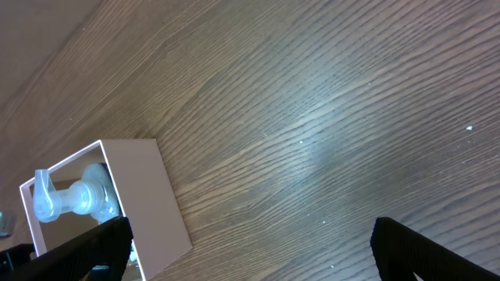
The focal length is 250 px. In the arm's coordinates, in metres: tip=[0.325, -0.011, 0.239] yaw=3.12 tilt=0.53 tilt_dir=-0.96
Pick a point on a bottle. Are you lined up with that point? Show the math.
Bottle: at (89, 197)
Going straight down, the gripper lands at: (312, 165)
Error right in the picture ≈ -0.248 m
Error up in the picture ≈ -0.037 m
Picture right, in the arm's axes = (cos(yaw), sin(yaw)) = (cos(3.12), sin(3.12)) = (-1.000, 0.022)
Picture up, in the arm's axes = (-sin(yaw), cos(yaw)) = (-0.022, -1.000)
Move = error right × picture right + error up × picture up = -0.248 × (-1.000, 0.022) + (-0.037) × (-0.022, -1.000) = (0.249, 0.032) m
Target = tip + move = (0.325, -0.011) + (0.249, 0.032) = (0.574, 0.021) m
Length of the move = √(0.249² + 0.032²) = 0.251 m
Lined up (within 0.02 m)? 0.251 ≥ 0.02, so no
